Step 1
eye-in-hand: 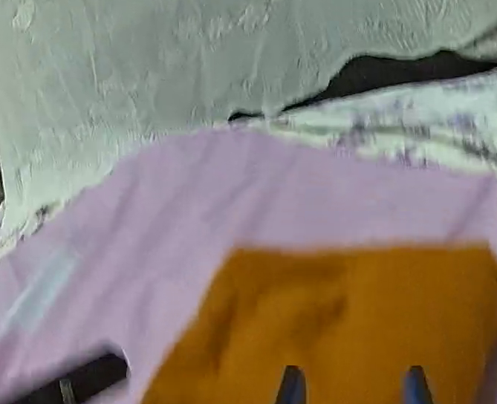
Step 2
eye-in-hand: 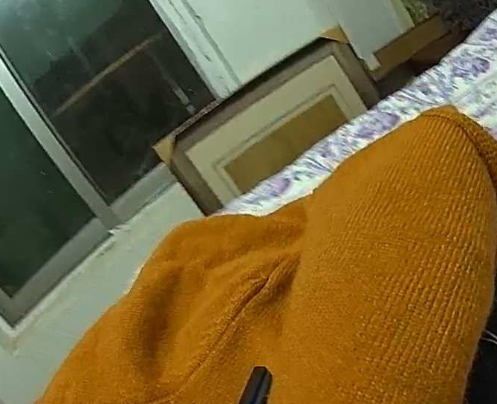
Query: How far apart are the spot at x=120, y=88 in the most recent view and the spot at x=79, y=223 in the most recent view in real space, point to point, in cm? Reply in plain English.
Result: Close to 48.2 cm.
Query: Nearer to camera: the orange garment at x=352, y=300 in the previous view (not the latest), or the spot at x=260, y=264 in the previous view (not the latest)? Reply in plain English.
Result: Closer: the orange garment at x=352, y=300 in the previous view (not the latest)
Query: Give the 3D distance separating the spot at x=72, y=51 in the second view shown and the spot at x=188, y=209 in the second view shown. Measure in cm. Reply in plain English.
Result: Best guess: 67.6 cm.
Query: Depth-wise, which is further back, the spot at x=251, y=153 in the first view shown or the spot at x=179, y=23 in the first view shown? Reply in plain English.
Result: My answer is the spot at x=179, y=23 in the first view shown.
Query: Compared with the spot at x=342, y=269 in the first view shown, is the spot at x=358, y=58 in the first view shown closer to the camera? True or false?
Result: false
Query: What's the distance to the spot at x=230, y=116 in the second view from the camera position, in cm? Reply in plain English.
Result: I'd say 139.2 cm.
